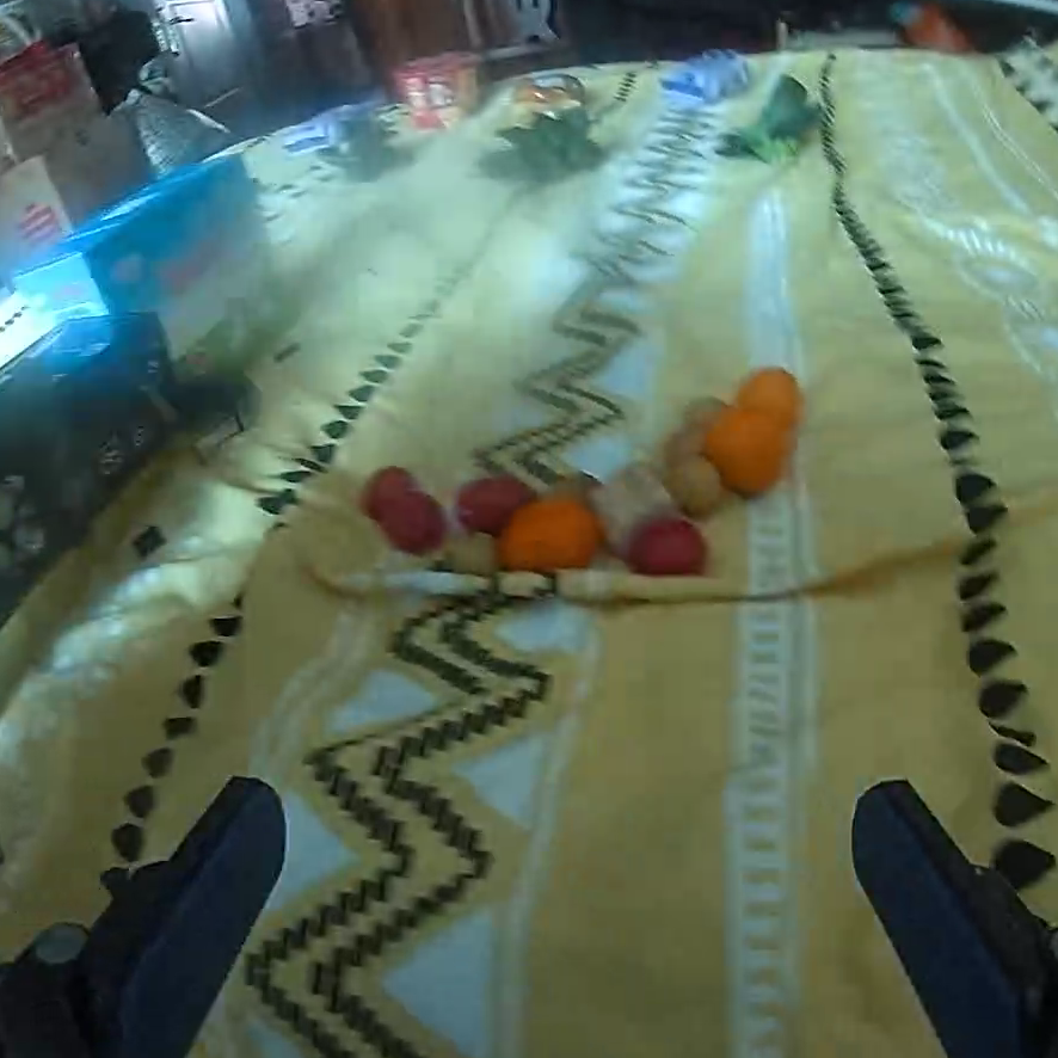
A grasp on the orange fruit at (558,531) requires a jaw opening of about 0.04 m.
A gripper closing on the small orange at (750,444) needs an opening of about 0.04 m.
